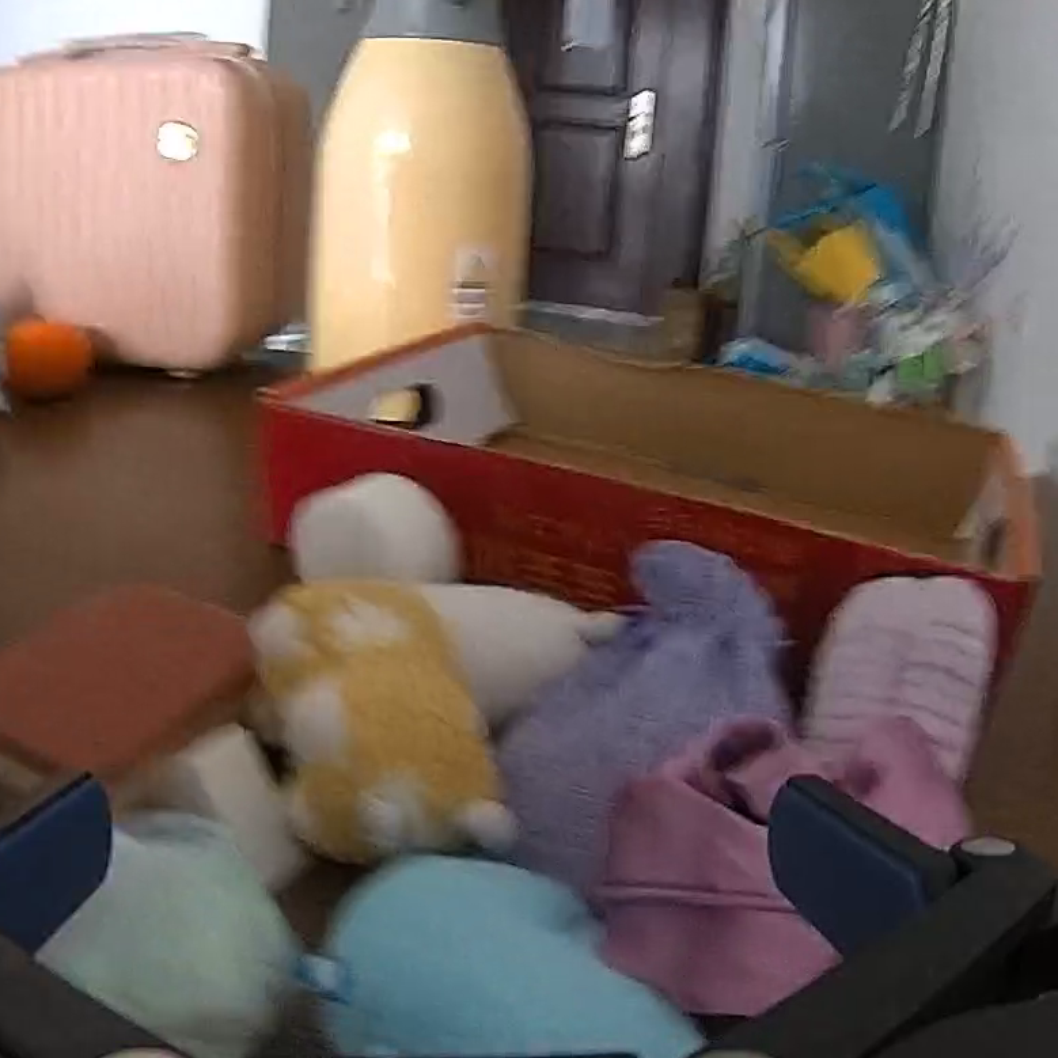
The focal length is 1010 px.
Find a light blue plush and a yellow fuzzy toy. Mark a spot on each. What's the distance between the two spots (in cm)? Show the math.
Light blue plush: pixel (452, 956), depth ≈ 19.5 cm
Yellow fuzzy toy: pixel (376, 717), depth ≈ 25.8 cm
Difference across the image ≈ 4.4 cm
Depth difference = 25.8 - 19.5 = 6.3 cm
Total distance = sqrt(difference across the image^2 + depth difference^2) = sqrt(4.4^2 + 6.3^2) = 7.7 cm
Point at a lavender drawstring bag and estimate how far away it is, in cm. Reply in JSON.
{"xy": [694, 656], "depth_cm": 29.0}
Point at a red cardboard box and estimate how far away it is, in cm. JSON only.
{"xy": [739, 466], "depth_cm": 57.7}
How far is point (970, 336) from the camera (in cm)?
190.6
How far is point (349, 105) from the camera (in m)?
0.606
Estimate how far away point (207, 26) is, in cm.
268.8
